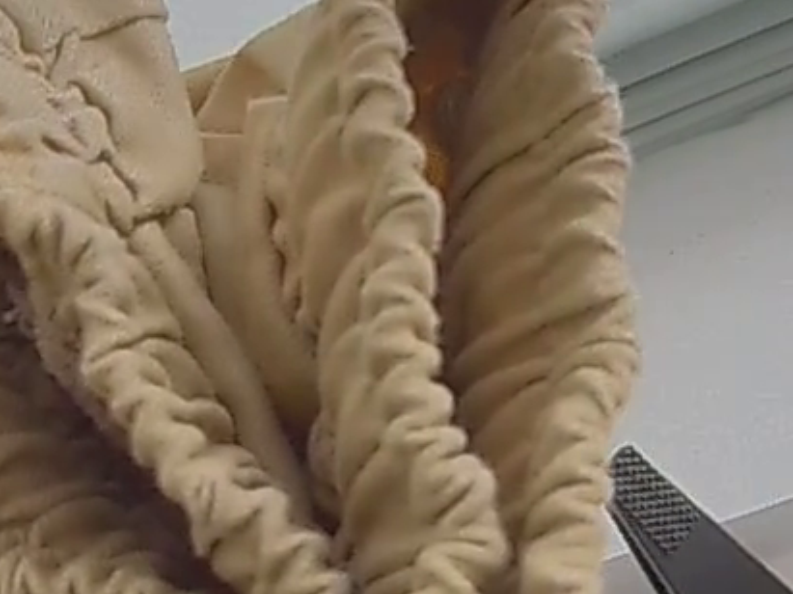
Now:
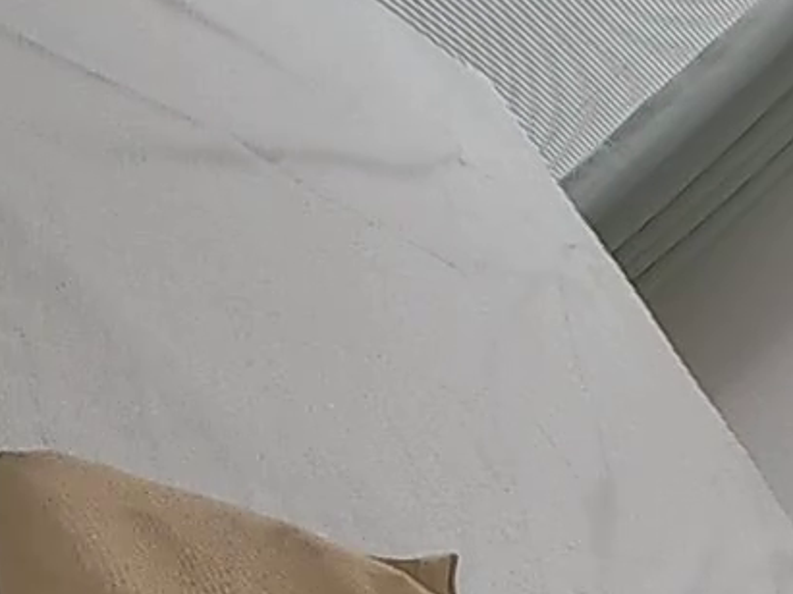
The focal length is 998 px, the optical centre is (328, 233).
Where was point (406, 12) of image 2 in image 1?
out of view
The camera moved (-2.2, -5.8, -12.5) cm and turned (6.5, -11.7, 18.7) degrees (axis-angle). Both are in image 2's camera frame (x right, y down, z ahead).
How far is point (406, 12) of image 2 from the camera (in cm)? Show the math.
In image 1: out of view, so can't triangulate
Estimated depth ≈ 152.8 cm
